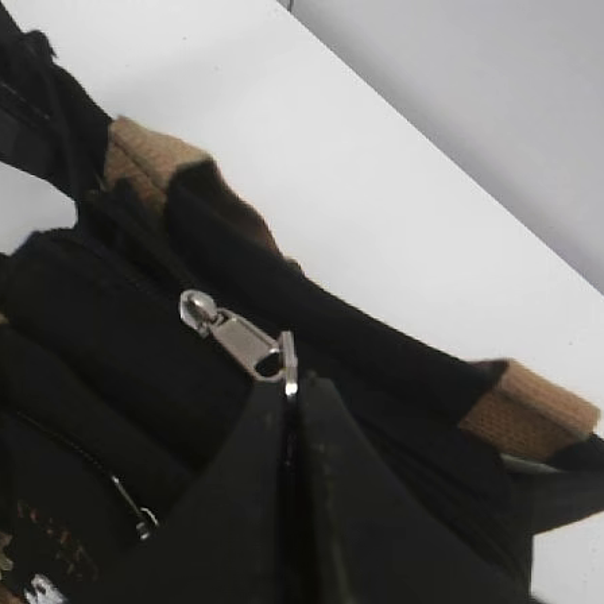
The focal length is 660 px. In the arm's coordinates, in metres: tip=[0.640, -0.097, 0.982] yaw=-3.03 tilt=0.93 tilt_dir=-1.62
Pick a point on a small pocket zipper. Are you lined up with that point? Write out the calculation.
Small pocket zipper: pixel (130, 506)
Where the gripper would land, going straight down: (192, 565)
Error right in the image ~ -0.028 m
Error up in the image ~ -0.001 m
Image right, in the arm's axes = (cos(yaw), sin(yaw)) = (cos(-3.03), sin(-3.03)) = (-0.994, -0.111)
Image up, in the arm's axes = (-sin(yaw), cos(yaw)) = (0.111, -0.994)
Move = error right * image right + error up * image up = -0.028 * (-0.994, -0.111) + (-0.001) * (0.111, -0.994) = (0.028, 0.004) m
Goal = tip + move = (0.640, -0.097) + (0.028, 0.004) = (0.668, -0.093) m
Distance to move = sqrt(0.028**2 + 0.004**2) = 0.028 m
Lined up (within 0.02 m)? 0.028 >= 0.02, so no
